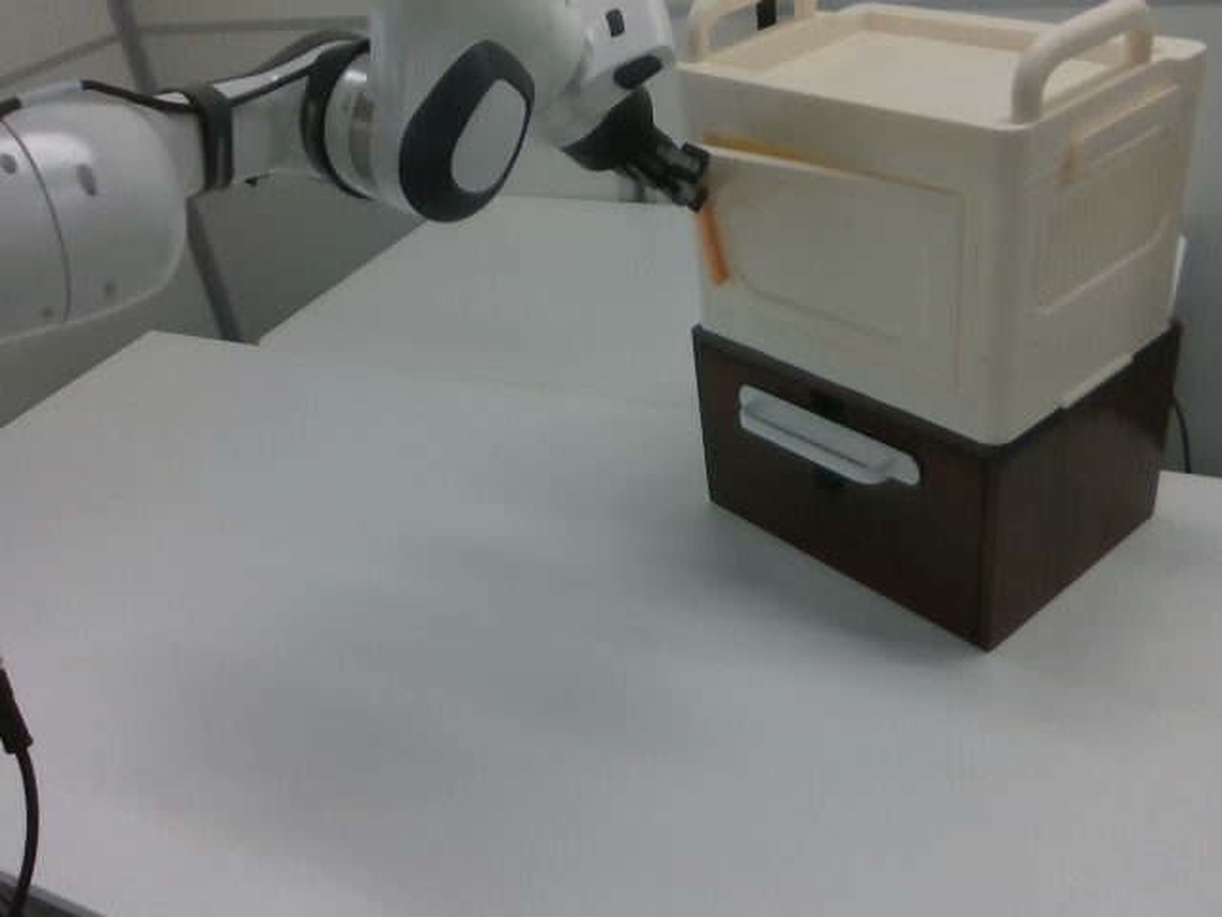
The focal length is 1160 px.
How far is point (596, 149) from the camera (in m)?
0.838
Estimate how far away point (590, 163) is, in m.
0.856
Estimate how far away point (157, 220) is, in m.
0.579
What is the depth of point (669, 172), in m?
0.914
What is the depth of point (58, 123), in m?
0.557
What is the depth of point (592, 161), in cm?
85.3
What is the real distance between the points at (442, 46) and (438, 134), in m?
0.051
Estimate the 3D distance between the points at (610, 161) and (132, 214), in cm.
38.2
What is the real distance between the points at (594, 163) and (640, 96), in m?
0.058
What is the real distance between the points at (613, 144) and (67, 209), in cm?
40.5
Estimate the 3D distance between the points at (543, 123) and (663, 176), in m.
0.150
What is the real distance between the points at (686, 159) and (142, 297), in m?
0.425
